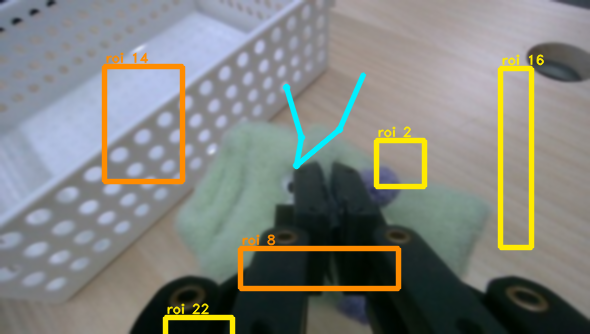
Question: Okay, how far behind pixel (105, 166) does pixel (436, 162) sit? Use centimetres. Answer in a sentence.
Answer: Relative to the camera, pixel (436, 162) is deeper than pixel (105, 166) by 6.0 centimetres.

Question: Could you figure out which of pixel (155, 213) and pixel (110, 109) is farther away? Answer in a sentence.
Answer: Comparing how far pixel (155, 213) and pixel (110, 109) are from the camera, the farther is pixel (110, 109).

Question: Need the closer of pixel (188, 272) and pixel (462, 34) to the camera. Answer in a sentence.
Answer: Measured from the camera, the closer of pixel (188, 272) and pixel (462, 34) is pixel (188, 272).

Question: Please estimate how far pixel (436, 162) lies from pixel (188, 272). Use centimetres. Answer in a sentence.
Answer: The 3D distance between pixel (436, 162) and pixel (188, 272) comes to 18.3 centimetres.

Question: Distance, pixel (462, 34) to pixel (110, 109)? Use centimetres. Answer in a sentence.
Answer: Measured point to point, pixel (462, 34) and pixel (110, 109) are 34.0 centimetres apart.

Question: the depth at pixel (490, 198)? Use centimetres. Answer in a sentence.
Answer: The distance from the camera to pixel (490, 198) is 19.6 centimetres.

